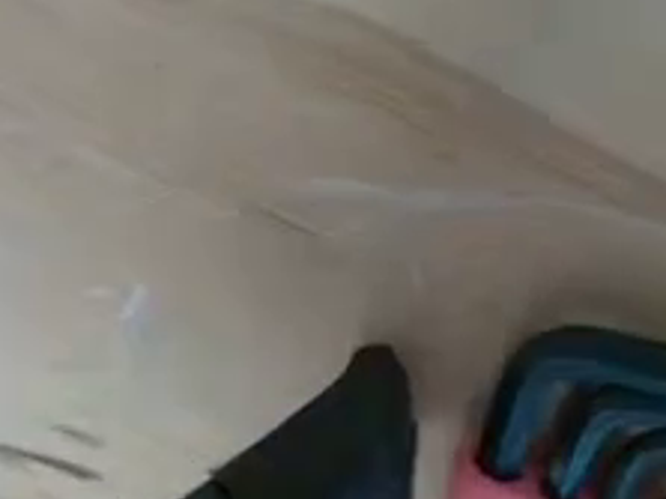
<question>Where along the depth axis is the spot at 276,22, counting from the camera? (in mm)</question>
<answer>95</answer>
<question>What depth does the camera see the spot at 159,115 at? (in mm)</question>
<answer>101</answer>
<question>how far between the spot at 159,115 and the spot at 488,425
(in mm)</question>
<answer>46</answer>
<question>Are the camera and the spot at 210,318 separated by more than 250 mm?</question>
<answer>no</answer>
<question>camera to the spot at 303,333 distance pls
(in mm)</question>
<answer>105</answer>
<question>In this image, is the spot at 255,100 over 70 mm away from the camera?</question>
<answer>yes</answer>
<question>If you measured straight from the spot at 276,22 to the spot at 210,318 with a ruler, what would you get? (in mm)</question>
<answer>32</answer>
